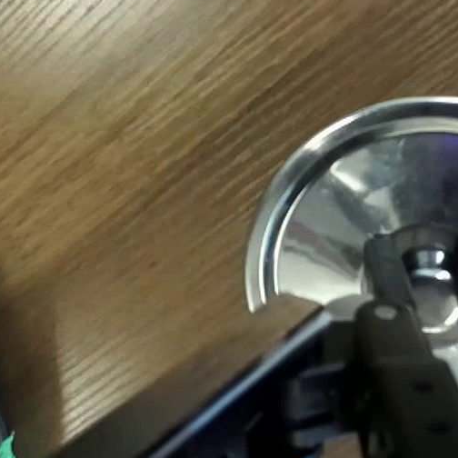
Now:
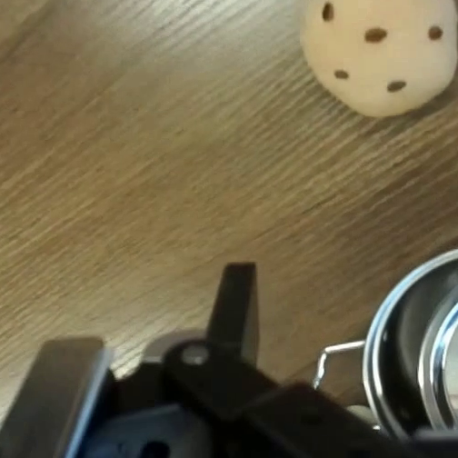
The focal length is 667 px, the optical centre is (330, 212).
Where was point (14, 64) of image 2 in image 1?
[153, 216]
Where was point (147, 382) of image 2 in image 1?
on the gripper
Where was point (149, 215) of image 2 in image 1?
hidden
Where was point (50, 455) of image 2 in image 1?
on the gripper
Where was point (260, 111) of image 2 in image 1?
hidden
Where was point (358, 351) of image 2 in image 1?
out of view
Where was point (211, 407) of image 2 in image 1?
on the gripper
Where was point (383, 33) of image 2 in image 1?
out of view
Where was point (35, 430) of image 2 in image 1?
on the gripper
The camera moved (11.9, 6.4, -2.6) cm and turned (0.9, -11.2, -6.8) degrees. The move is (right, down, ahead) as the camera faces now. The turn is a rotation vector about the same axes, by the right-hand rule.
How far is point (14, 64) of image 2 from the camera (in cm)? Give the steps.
In image 1: (153, 216)
Lens distortion: small
Without the rotation = (153, 216) rotated by (-0.9, 11.2, 6.8) degrees = (287, 213)
Disparity in x = 287 - 14 = 273 px
Pixels from centre = 287 - 330 = -43 px
Depth = (focal length * move right - pixels from centre * move ahead) / disparity = (667 * 11.9 - (-43) * (-2.6)) / 273 = (7937.3 - 111.8) / 273 = 7825.5 / 273 = 28.7 cm
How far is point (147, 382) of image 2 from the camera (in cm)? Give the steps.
In image 1: it moves with the camera, so can't triangulate
Depth ~ 11.2 cm
